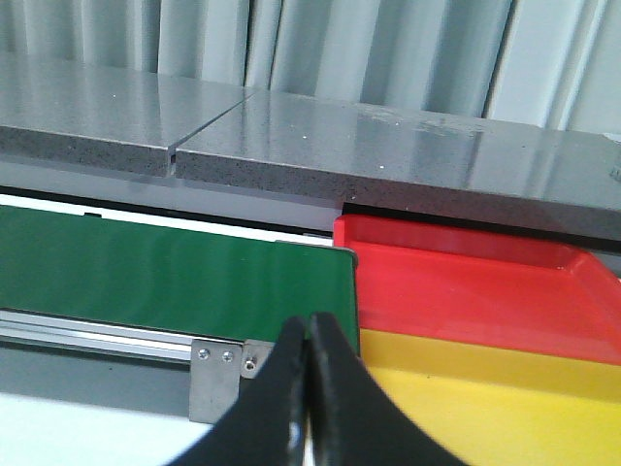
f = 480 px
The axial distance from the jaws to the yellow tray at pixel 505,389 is 224 millimetres.
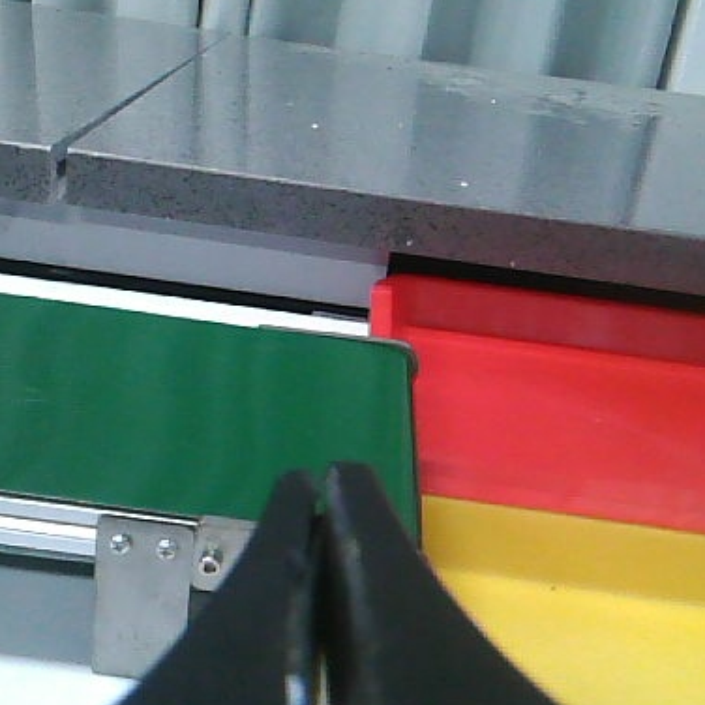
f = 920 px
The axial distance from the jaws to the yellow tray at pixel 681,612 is 225 millimetres.
